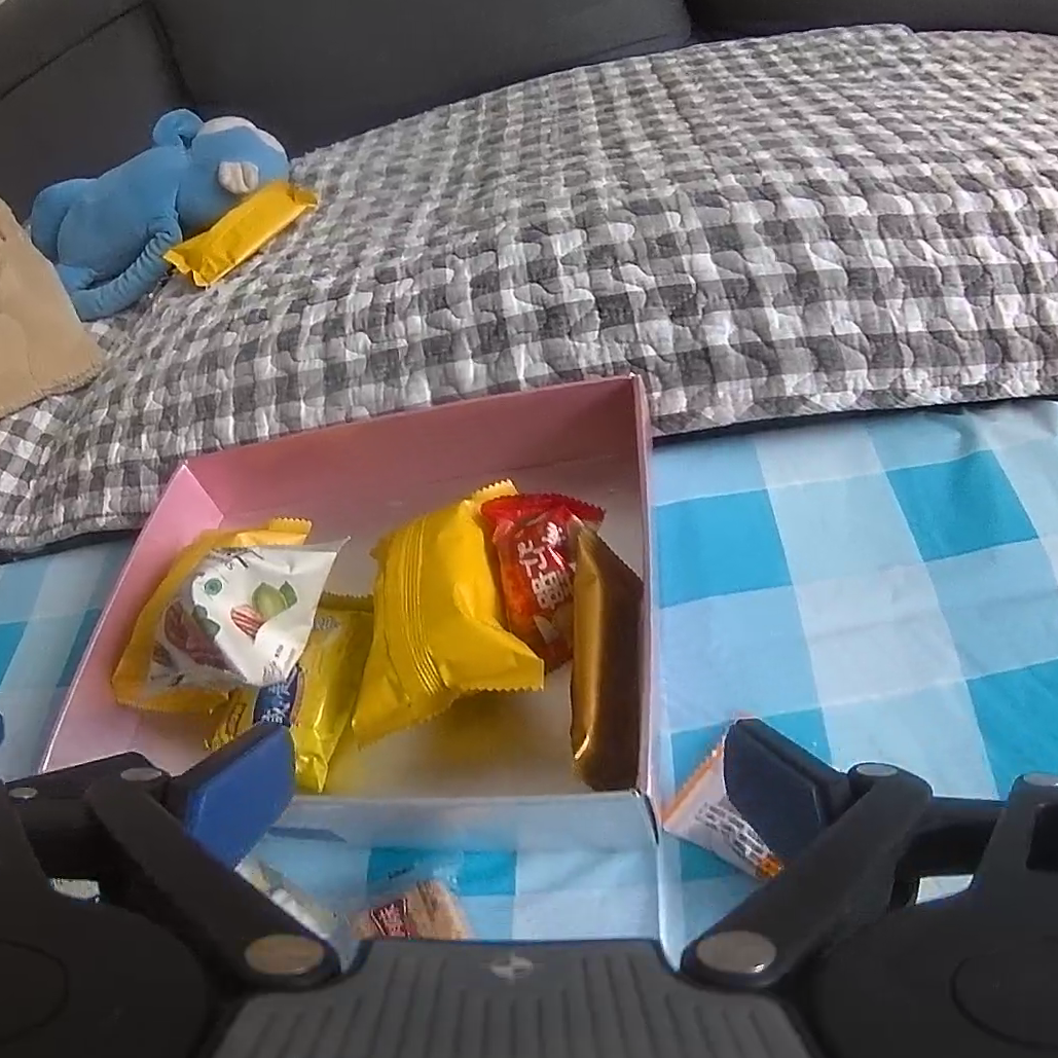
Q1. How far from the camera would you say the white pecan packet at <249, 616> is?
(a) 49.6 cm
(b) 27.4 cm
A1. (b)

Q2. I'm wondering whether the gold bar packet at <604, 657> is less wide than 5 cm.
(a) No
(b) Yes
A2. (b)

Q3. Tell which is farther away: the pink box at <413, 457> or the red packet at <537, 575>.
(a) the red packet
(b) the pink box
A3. (b)

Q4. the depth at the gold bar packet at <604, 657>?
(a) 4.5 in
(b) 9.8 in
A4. (b)

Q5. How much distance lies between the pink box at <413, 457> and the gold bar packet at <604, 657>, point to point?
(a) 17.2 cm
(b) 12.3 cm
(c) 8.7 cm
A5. (a)

